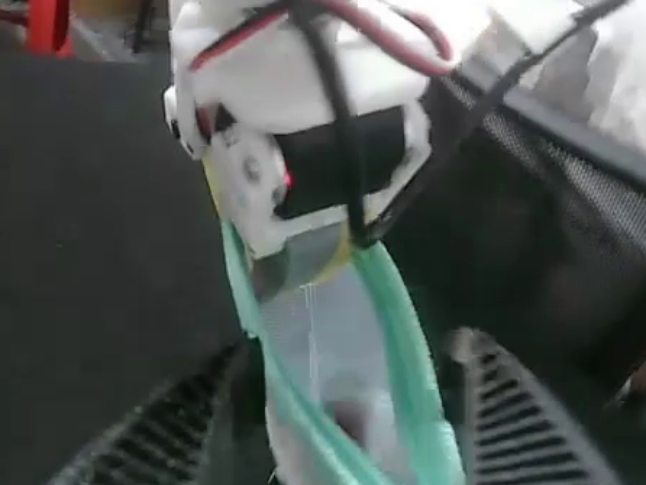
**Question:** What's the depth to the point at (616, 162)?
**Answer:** about 547 mm

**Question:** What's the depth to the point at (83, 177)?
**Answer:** about 485 mm

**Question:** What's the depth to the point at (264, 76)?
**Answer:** about 148 mm

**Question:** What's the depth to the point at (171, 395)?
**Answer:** about 104 mm

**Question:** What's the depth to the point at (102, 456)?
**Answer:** about 93 mm

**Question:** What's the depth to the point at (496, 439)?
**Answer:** about 97 mm

